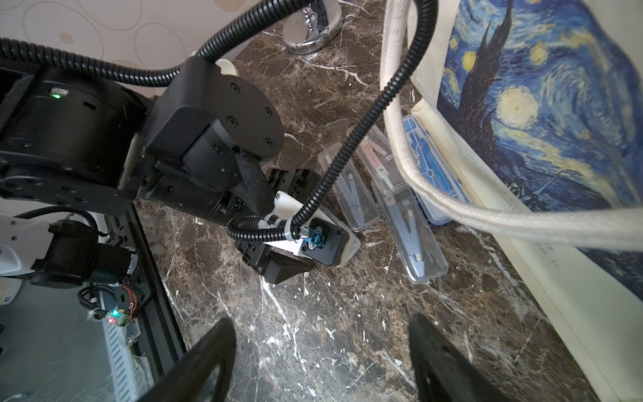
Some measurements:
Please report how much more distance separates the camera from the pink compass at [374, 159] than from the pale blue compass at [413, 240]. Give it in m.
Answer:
Approx. 0.043 m.
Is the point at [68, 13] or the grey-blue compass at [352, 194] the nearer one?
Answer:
The grey-blue compass at [352, 194].
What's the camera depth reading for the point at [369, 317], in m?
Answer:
Approx. 0.271 m.
